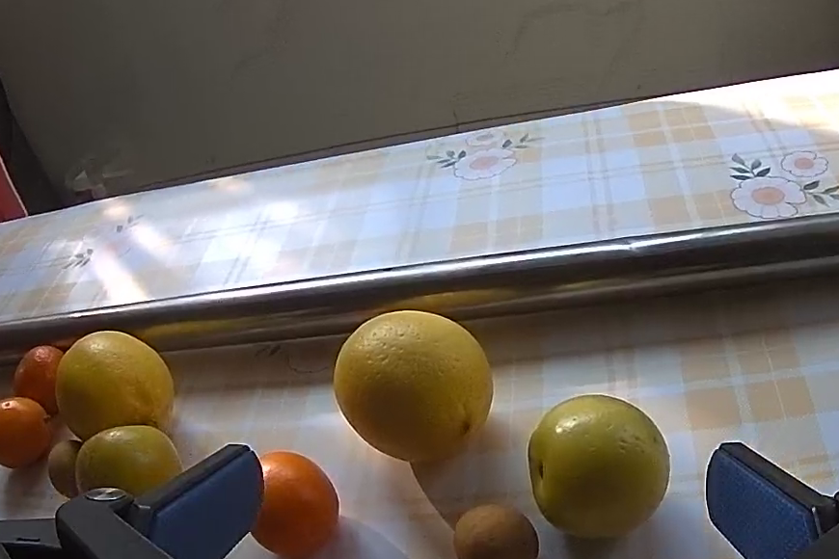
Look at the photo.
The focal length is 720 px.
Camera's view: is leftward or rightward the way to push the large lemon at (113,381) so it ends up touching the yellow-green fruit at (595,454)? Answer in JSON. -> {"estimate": "rightward"}
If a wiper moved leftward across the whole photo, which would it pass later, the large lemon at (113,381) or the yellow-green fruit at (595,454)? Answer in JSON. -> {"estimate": "the large lemon"}
